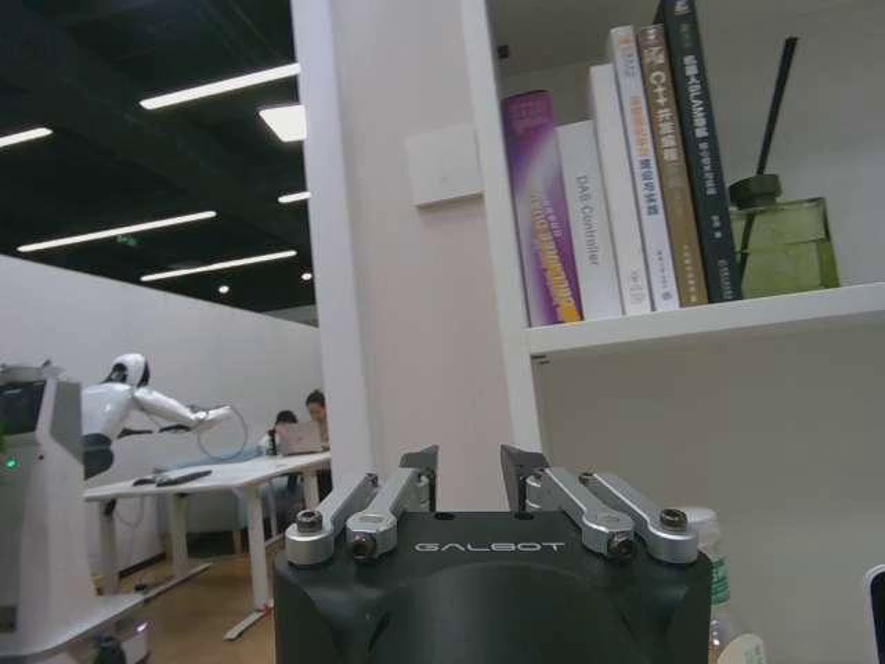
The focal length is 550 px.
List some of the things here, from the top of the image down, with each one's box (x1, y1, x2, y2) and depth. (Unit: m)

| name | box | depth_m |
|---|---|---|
| black book | [655, 0, 741, 302] | 0.414 |
| brown book | [637, 25, 708, 307] | 0.428 |
| white book | [608, 26, 680, 310] | 0.435 |
| white book | [589, 65, 651, 315] | 0.432 |
| purple book | [503, 91, 582, 326] | 0.447 |
| white book | [557, 120, 622, 320] | 0.436 |
| green glass diffuser bottle | [729, 174, 839, 297] | 0.456 |
| white humanoid robot | [82, 353, 231, 479] | 2.460 |
| laptop | [275, 421, 328, 455] | 4.135 |
| white table | [84, 452, 330, 639] | 2.903 |

